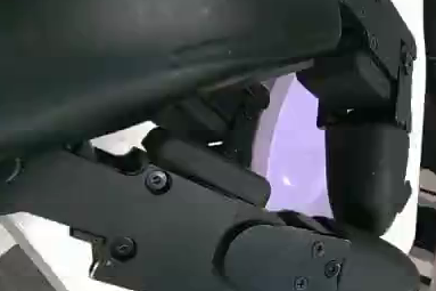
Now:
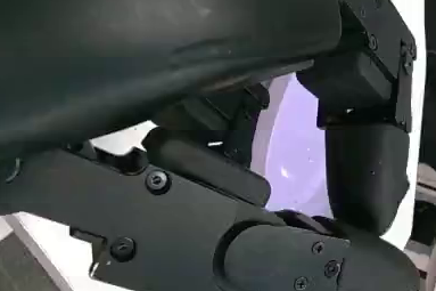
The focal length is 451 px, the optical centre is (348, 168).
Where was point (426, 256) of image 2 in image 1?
[430, 262]
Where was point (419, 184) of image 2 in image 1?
[422, 190]
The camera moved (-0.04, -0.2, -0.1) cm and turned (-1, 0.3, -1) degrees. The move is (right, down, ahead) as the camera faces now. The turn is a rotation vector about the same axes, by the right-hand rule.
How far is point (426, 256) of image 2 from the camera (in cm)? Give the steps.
Same point in image 1: (430, 262)
Lens distortion: small
With the camera's turn undone = (430, 262) rotated by (1, -0.3, 1) degrees = (426, 255)
Parallax in y = 255 − 256 = -1 px, too small to triangulate
Estimated depth ≈ 130.5 cm
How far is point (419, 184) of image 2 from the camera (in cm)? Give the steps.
Same point in image 1: (422, 190)
Lens distortion: small
With the camera's turn undone = (422, 190) rotated by (1, -0.3, 1) degrees = (419, 183)
Parallax in y = 183 − 184 = -1 px, too small to triangulate
Estimated depth ≈ 107.8 cm
